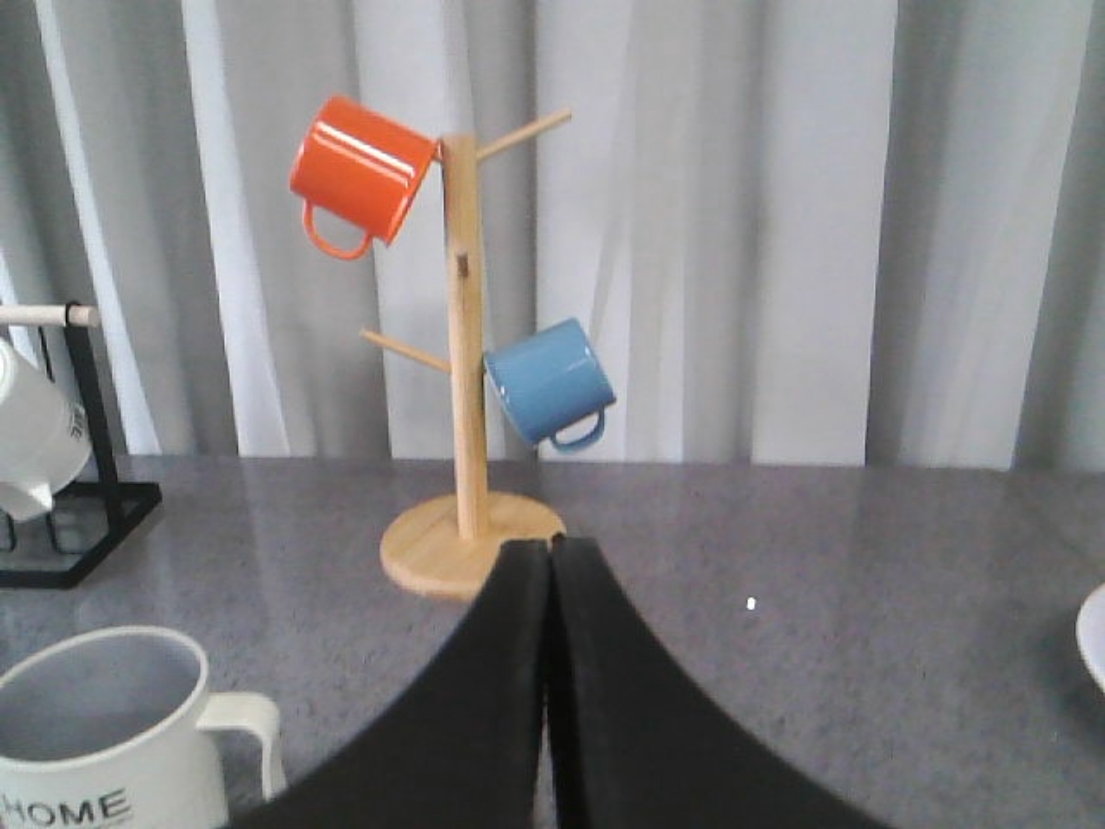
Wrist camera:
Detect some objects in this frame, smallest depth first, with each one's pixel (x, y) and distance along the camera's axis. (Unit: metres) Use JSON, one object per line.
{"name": "white mug", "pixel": [104, 727], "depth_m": 0.367}
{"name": "orange mug", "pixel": [353, 161], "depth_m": 0.494}
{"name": "blue mug", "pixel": [546, 382], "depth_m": 0.536}
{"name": "white mug", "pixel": [44, 436], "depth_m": 0.542}
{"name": "wooden mug tree", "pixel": [446, 546], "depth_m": 0.584}
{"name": "black mug rack", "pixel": [87, 520], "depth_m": 0.637}
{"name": "white curtain", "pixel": [843, 232], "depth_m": 0.644}

